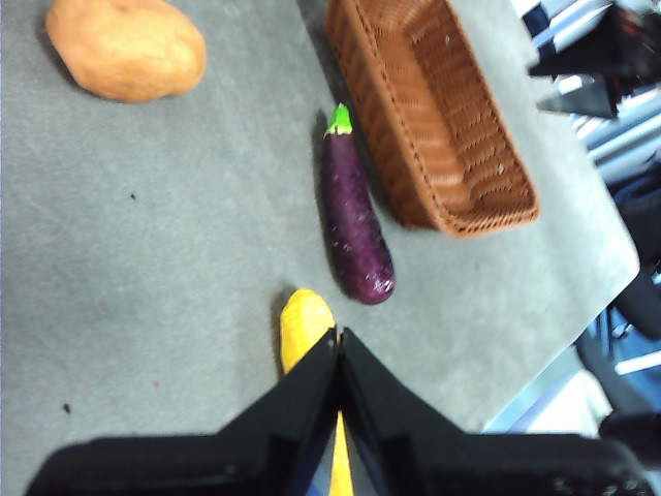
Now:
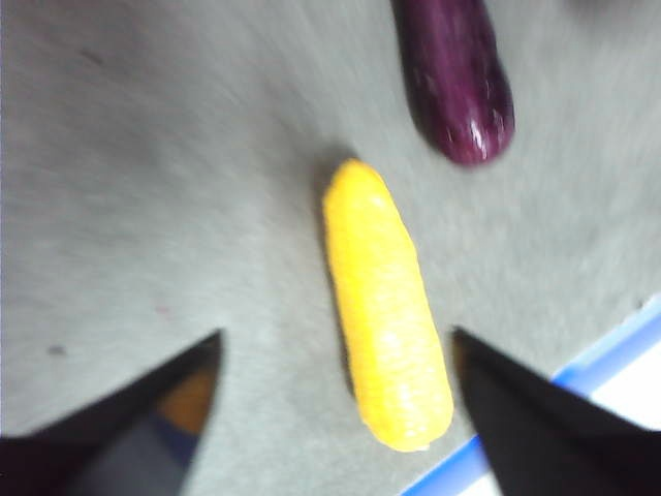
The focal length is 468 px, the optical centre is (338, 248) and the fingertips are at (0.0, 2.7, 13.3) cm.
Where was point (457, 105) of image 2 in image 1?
[365, 262]
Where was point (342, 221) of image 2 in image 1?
[297, 320]
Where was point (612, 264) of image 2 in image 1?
[459, 392]
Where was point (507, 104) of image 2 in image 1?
[392, 266]
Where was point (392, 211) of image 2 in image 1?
[330, 318]
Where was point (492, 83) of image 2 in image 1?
[383, 252]
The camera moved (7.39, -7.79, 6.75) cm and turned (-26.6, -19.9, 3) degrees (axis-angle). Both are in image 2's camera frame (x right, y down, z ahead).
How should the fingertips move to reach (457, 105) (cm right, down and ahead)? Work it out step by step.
Same point in image 1: (365, 262)
Lens distortion: small
Corrected for the turn = (365, 262) rotated by (26.6, 19.9, -3) degrees = (549, 12)
Shift in y = 12 - 105 = -93 px
Pixels from centre = 12 - 248 = -236 px
Depth = (focal length · move down - pixels from centre · move ahead) / shift = (468 · (-7.79) - (-236) · 6.75) / (-93) = (-3645.72 - (-1593)) / (-93) = -2052.72 / (-93) = 22.1 cm
Right of the camera = (x - centre x) · depth / focal length = (457 - 338) · 22.1 / 468 = 5.6 cm
Down from the camera = (y - centre y) · depth / focal length = (105 - 248) · 22.1 / 468 = -6.8 cm
Offset = (right, down, depth) - fingertips = (5.6, -6.8, 22.1) - (0.0, 2.7, 13.3) = (5.6, -9.5, 8.8) cm
If I closed now, would that point be between the fingertips? no
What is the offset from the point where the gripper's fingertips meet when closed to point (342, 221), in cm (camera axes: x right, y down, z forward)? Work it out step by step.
Same point in image 1: (297, 320)
Lens distortion: small
Corrected for the turn = (297, 320) rotated by (26.6, 19.9, -3) degrees = (465, 91)
Shift in y = 91 - 221 = -130 px
Pixels from centre = 91 - 248 = -157 px
Depth = (focal length · move down - pixels from centre · move ahead) / shift = (468 · (-7.79) - (-157) · 6.75) / (-130) = (-3645.72 - (-1059.75)) / (-130) = -2585.97 / (-130) = 19.9 cm
Right of the camera = (x - centre x) · depth / focal length = (342 - 338) · 19.9 / 468 = 0.2 cm
Down from the camera = (y - centre y) · depth / focal length = (221 - 248) · 19.9 / 468 = -1.1 cm
Offset = (right, down, depth) - fingertips = (0.2, -1.1, 19.9) - (0.0, 2.7, 13.3) = (0.2, -3.8, 6.6) cm
If I closed now, would that point be between the fingertips? no
